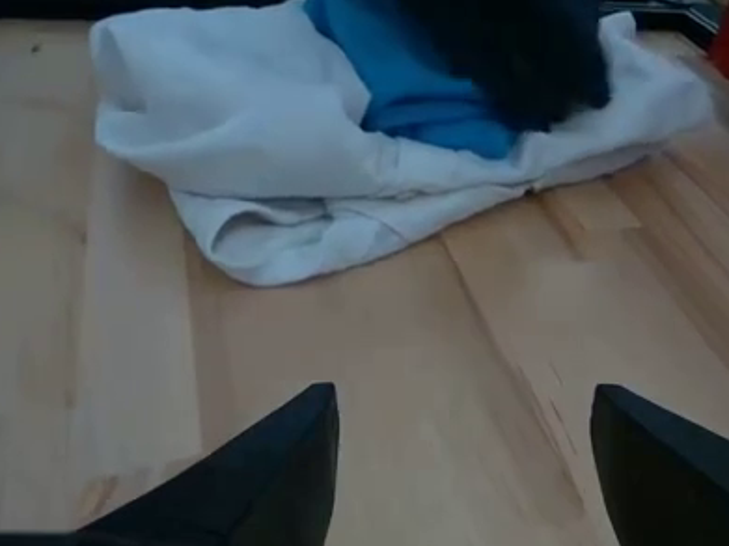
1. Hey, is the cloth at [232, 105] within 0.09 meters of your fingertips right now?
nope
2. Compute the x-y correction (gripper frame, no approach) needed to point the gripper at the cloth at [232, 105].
0.095 meters left, 0.042 meters up
